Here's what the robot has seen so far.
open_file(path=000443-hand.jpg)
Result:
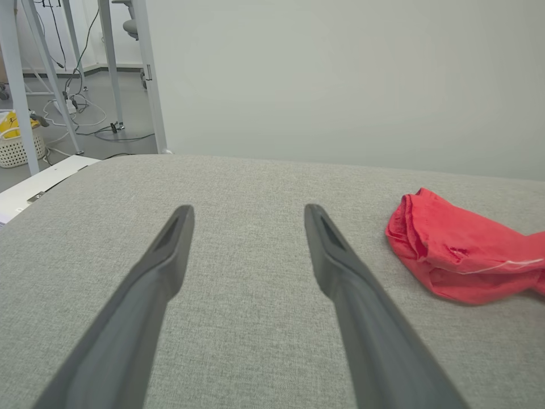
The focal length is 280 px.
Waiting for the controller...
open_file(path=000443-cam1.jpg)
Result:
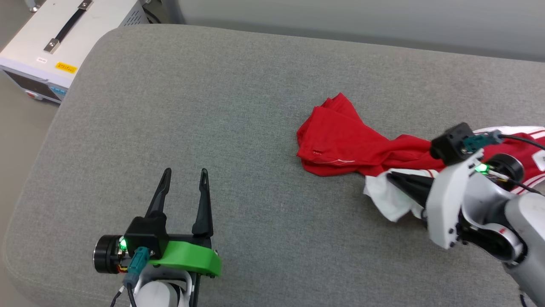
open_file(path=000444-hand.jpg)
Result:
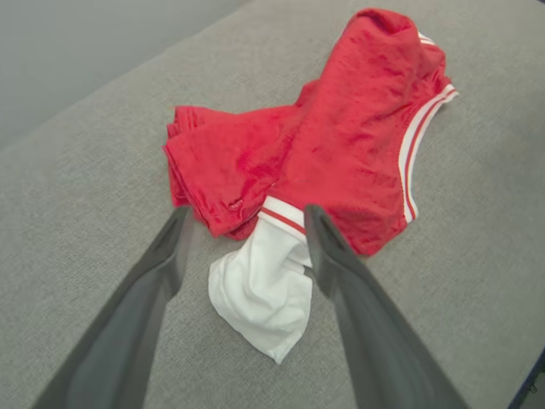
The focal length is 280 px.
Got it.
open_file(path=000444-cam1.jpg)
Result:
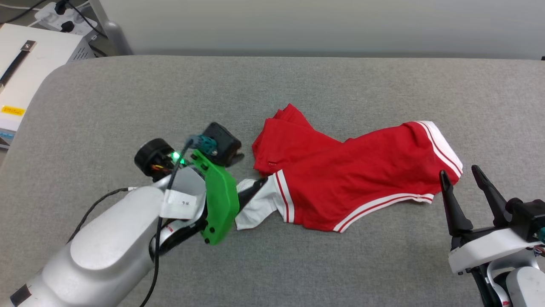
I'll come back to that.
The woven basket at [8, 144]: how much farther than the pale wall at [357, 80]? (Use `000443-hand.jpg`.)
about 461mm
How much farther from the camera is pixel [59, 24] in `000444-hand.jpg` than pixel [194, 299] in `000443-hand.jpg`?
164mm
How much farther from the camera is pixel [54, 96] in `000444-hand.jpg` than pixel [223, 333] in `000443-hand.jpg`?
252mm
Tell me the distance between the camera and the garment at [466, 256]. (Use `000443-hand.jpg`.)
about 231mm
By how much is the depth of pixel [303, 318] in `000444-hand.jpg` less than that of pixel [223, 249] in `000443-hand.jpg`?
67mm
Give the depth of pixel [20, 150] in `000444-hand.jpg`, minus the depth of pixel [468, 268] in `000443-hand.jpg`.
42mm
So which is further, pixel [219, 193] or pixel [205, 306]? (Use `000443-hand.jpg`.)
pixel [219, 193]
